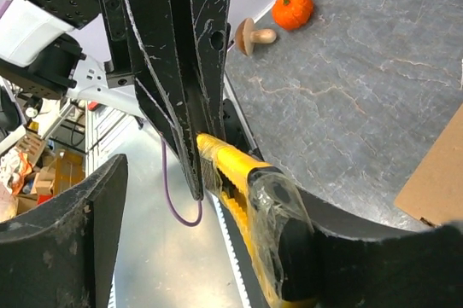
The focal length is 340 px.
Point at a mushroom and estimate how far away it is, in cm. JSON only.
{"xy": [247, 37], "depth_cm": 69.2}
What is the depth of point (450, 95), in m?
0.430
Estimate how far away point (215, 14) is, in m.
0.159
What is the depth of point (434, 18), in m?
0.480
